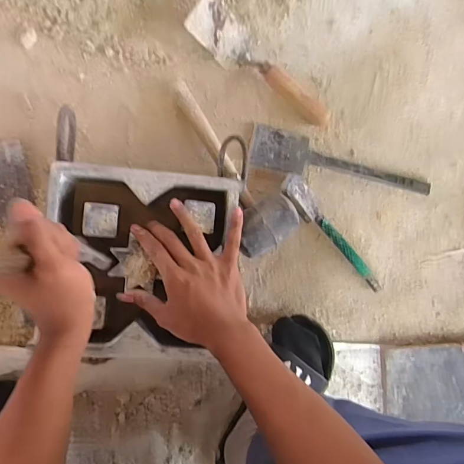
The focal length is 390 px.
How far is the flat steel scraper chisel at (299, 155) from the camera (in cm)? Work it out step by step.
Opposite edges: (249, 152), (430, 184)
Actual span ≈ 30.7 cm
Span in the image = √((430 - 249)² + (184 - 152)²) = 184 px
Distance from the camera = focal length × actual span / span in the image = 390 × 30.7 / 184 = 65.1 cm
